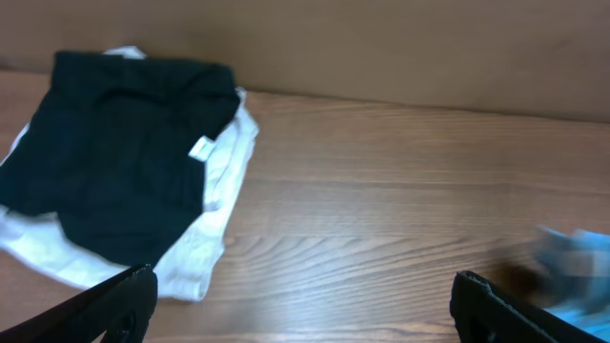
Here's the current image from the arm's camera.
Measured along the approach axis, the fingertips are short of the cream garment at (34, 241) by 19.0 cm.
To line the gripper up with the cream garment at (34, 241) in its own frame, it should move 29.0 cm to the left and 13.8 cm down.
